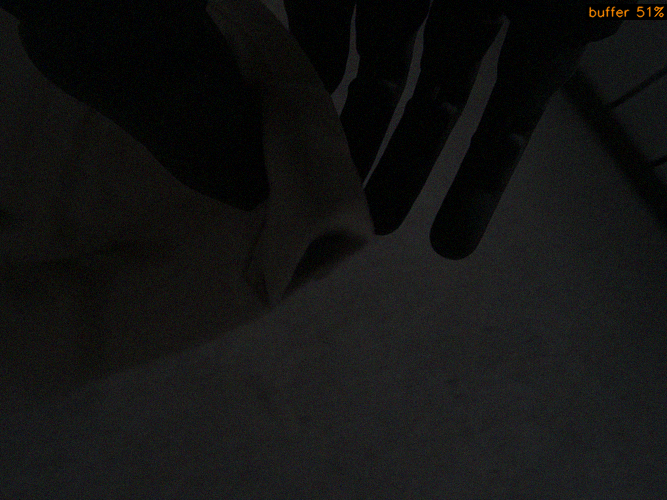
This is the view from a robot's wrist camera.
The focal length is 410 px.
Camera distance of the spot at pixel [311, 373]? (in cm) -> 57.6
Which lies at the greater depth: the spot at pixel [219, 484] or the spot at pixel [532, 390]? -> spot at pixel [532, 390]
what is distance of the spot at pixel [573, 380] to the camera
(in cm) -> 80.1
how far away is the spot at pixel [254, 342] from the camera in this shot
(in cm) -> 55.8
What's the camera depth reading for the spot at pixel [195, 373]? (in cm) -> 51.1
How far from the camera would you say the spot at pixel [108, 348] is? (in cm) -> 47.4
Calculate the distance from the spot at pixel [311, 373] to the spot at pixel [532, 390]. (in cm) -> 43.8
